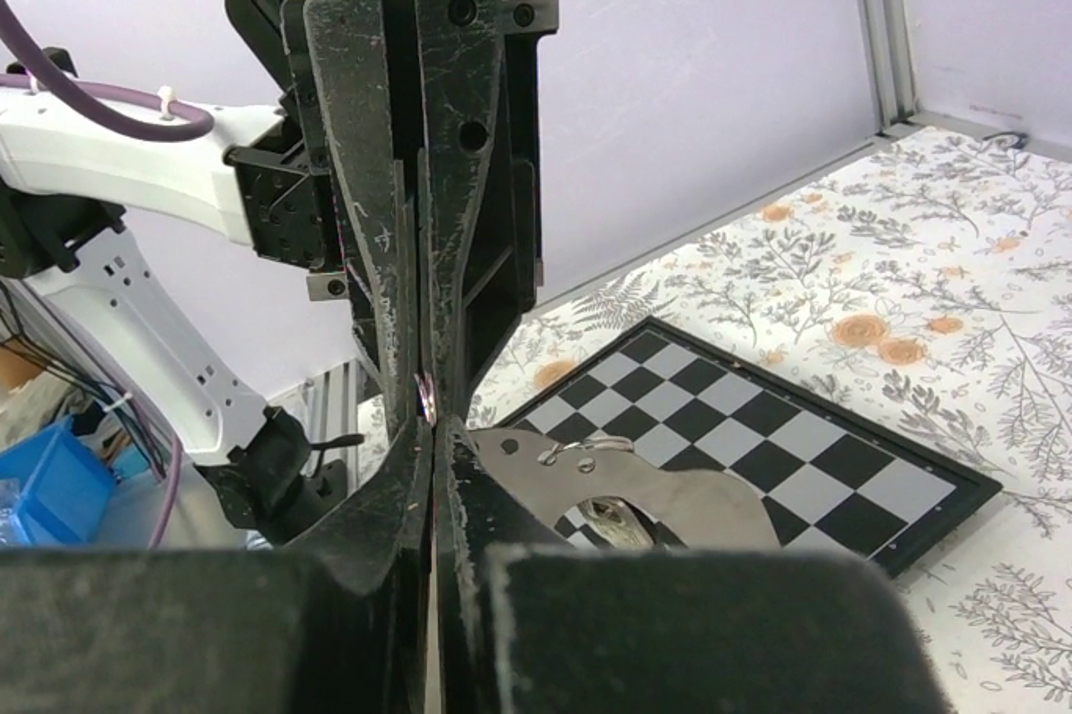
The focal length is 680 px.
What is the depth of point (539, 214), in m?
0.216
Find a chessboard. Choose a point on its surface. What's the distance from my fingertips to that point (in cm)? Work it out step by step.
Where the fingertips would meet: pixel (434, 428), depth: about 14.9 cm
Chessboard: pixel (864, 493), depth: about 41.1 cm
Ahead = object depth - fingertip depth = 41.1 - 14.9 = 26.2 cm
Right of the fingertips: about 26.1 cm
Down from the fingertips: about 7.2 cm
Distance = sqrt(ahead^2 + right^2 + down^2) = sqrt(26.2^2 + 26.1^2 + 7.2^2) = 37.7 cm
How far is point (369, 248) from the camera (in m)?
0.170
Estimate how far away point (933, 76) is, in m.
0.738
